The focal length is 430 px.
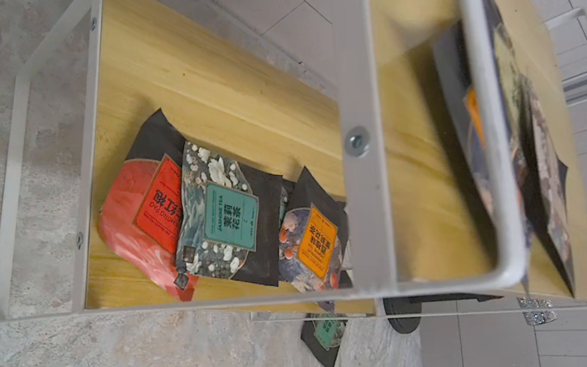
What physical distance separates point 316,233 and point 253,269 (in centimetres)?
7.5

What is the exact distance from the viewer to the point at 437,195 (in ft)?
0.42

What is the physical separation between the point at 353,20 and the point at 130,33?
0.19 meters

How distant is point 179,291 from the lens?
0.25 m

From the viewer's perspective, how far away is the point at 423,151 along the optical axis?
0.13m

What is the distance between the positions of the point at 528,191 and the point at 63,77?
38.4 centimetres

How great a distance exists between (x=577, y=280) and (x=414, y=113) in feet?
0.58

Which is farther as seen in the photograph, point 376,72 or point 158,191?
point 158,191

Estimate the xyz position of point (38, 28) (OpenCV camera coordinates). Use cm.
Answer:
(-24.0, -13.6, 37.8)

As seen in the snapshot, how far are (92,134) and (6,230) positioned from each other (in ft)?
0.53

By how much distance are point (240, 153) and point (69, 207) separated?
0.18 m

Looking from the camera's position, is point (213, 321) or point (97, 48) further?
point (213, 321)

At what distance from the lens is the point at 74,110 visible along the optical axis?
38.7 centimetres

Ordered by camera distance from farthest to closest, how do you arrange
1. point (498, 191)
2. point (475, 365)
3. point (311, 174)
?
point (475, 365)
point (311, 174)
point (498, 191)

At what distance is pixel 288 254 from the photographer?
32.4 cm

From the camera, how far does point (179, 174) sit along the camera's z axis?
26.0 cm

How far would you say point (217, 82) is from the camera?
312 mm

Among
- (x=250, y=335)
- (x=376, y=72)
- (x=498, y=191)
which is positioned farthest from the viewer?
(x=250, y=335)

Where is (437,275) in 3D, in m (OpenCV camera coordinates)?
(0.036, 0.023, 0.116)

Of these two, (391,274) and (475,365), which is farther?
(475,365)

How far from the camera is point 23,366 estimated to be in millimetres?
306

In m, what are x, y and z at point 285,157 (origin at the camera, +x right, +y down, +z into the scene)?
(-0.009, -0.019, 0.353)

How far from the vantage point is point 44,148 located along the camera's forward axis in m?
0.36
